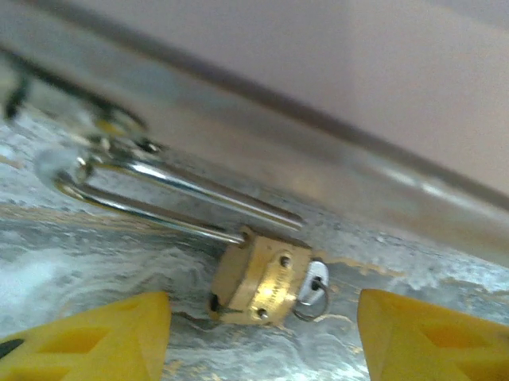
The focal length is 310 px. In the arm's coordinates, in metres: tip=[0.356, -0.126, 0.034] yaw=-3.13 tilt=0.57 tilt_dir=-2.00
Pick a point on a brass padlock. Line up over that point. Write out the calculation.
Brass padlock: pixel (262, 278)
Going straight down, the gripper lands at: (253, 299)
Error right in the image ≈ 0.002 m
Error up in the image ≈ 0.007 m
Image right, in the arm's axes = (cos(yaw), sin(yaw)) = (cos(-3.13), sin(-3.13)) = (-1.000, -0.012)
Image up, in the arm's axes = (-sin(yaw), cos(yaw)) = (0.012, -1.000)
Move = error right × image right + error up × image up = 0.002 × (-1.000, -0.012) + 0.007 × (0.012, -1.000) = (-0.002, -0.007) m
Goal = tip + move = (0.356, -0.126) + (-0.002, -0.007) = (0.354, -0.133) m
Length of the move = √((-0.002)² + (-0.007)²) = 0.007 m
Lined up already (within 0.02 m)? 0.007 < 0.02, so yes
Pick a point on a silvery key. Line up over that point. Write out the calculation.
Silvery key: pixel (314, 282)
Going straight down, the gripper lands at: (253, 299)
Error right in the image ≈ 0.025 m
Error up in the image ≈ 0.002 m
Image right, in the arm's axes = (cos(yaw), sin(yaw)) = (cos(-3.13), sin(-3.13)) = (-1.000, -0.012)
Image up, in the arm's axes = (-sin(yaw), cos(yaw)) = (0.012, -1.000)
Move = error right × image right + error up × image up = 0.025 × (-1.000, -0.012) + 0.002 × (0.012, -1.000) = (-0.025, -0.002) m
Goal = tip + move = (0.356, -0.126) + (-0.025, -0.002) = (0.331, -0.128) m
Length of the move = √((-0.025)² + (-0.002)²) = 0.025 m
Lined up already (within 0.02 m)? 0.025 ≥ 0.02, so no
